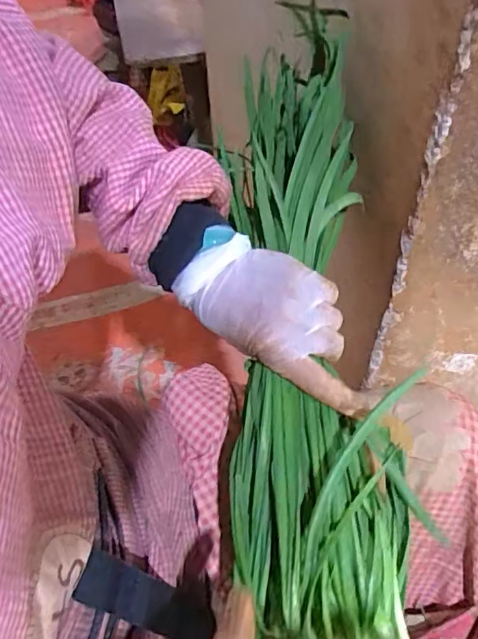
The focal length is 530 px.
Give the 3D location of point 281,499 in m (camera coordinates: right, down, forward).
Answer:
(0.028, 0.120, 0.346)

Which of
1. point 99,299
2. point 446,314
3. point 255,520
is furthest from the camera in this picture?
point 99,299

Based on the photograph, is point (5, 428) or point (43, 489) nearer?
point (5, 428)

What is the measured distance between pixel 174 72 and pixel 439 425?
101.3 cm

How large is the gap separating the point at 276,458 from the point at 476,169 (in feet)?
0.785

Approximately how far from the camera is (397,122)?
1.236 feet

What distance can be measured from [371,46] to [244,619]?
37.7 centimetres

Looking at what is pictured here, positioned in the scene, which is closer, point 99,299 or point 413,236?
point 413,236

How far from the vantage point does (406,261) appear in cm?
41.4

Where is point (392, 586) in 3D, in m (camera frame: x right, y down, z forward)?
(0.101, 0.175, 0.338)

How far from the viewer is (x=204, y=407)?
0.460 metres

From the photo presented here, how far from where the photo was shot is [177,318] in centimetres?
100.7

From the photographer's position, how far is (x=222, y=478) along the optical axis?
0.430 m

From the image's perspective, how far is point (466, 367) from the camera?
58.0cm

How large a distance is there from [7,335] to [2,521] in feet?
0.255

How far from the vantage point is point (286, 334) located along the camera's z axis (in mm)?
347

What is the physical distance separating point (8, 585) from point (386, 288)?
1.149 feet

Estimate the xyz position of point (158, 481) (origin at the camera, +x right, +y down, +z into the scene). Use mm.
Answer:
(-67, 135, 434)

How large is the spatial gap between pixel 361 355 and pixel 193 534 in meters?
0.227

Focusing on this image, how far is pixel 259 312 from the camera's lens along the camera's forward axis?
0.352m

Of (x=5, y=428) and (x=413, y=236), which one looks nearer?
(x=5, y=428)

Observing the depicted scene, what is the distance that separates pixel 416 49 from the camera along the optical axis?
0.335 meters

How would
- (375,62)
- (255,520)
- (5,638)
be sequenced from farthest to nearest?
1. (375,62)
2. (255,520)
3. (5,638)
